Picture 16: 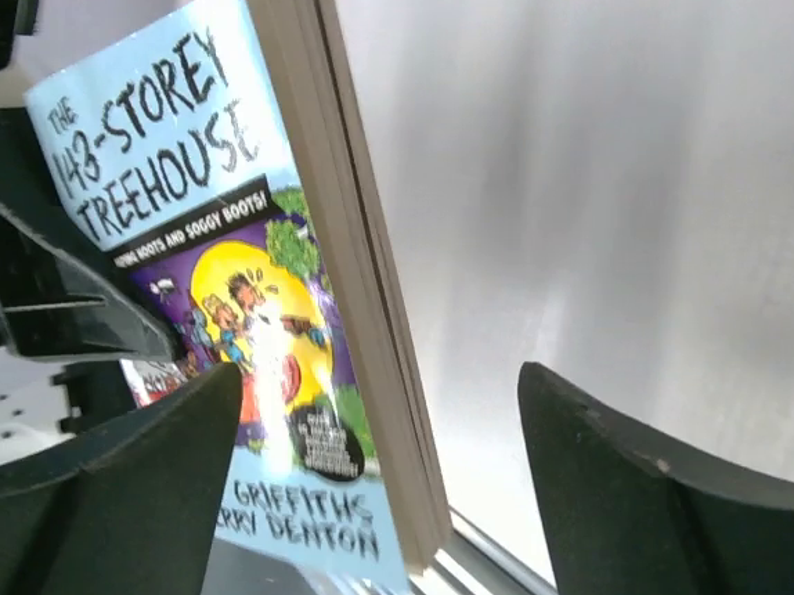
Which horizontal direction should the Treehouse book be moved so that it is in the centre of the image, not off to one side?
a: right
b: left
a
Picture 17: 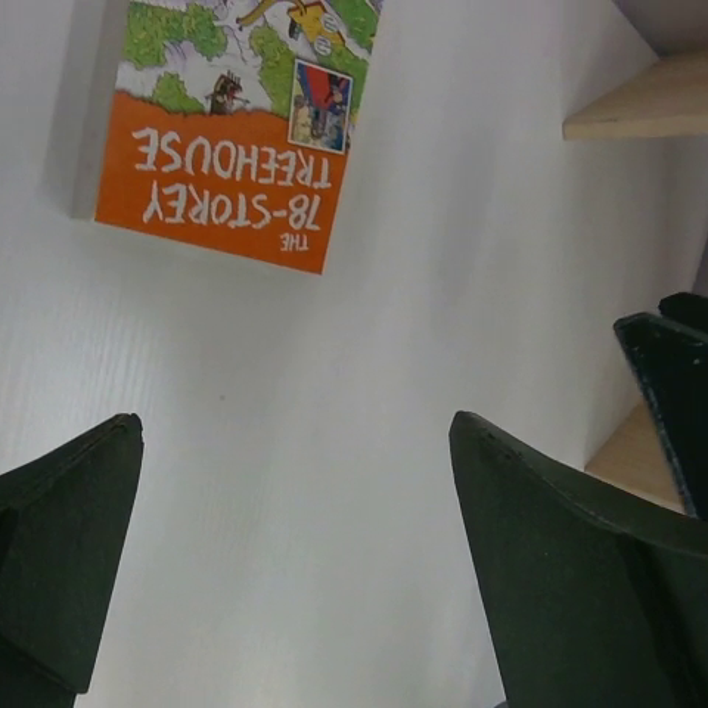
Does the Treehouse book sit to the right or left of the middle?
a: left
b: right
a
